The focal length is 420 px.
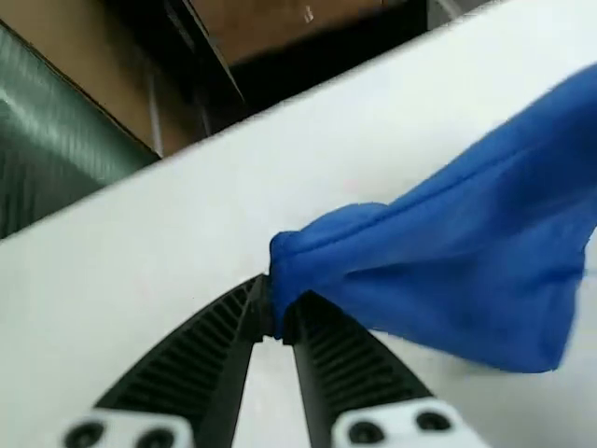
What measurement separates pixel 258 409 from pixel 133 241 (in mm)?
244

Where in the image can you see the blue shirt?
(467,271)

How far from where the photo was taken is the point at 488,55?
0.438 meters

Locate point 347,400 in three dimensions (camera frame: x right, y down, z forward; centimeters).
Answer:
(1.0, 3.5, 8.4)

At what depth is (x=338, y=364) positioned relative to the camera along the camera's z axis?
3.74 inches

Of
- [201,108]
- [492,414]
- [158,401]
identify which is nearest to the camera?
[158,401]

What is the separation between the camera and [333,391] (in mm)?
87

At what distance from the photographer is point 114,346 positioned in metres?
0.434

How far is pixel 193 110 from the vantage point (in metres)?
2.005

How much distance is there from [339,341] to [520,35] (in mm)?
456

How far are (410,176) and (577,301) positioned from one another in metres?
0.172

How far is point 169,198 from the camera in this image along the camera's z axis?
500mm

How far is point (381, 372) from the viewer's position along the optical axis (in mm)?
92

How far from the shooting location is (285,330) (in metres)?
0.126

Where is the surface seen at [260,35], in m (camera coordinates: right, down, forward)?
(-0.138, -0.701, 1.577)

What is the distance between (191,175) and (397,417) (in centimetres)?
46.3

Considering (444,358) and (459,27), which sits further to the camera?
(459,27)

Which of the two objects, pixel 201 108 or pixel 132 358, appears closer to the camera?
pixel 132 358
